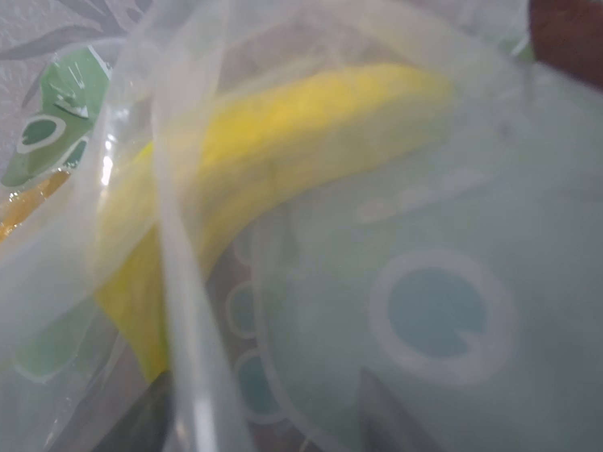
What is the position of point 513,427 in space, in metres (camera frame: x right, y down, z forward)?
(0.059, 0.053, 0.086)

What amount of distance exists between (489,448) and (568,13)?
0.16m

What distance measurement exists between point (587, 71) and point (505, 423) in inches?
4.73

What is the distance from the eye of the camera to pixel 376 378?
0.335 ft

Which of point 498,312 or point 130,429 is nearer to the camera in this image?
point 130,429

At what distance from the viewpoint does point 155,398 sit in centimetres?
7.5

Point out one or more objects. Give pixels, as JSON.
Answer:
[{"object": "zip strip", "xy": [180, 277]}, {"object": "banana", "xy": [262, 151]}]

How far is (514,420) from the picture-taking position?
8.6 centimetres

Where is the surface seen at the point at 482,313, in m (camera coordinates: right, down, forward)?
(0.059, 0.027, 0.100)

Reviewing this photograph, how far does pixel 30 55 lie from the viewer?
1.280 ft

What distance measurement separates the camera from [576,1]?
0.433 feet

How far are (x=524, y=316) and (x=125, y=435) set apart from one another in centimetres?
11.9

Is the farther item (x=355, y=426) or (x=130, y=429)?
(x=355, y=426)

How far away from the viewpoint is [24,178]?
0.18 meters

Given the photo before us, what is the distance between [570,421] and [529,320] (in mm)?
24

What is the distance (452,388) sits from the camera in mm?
94

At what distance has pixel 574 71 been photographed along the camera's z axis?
11.9 cm
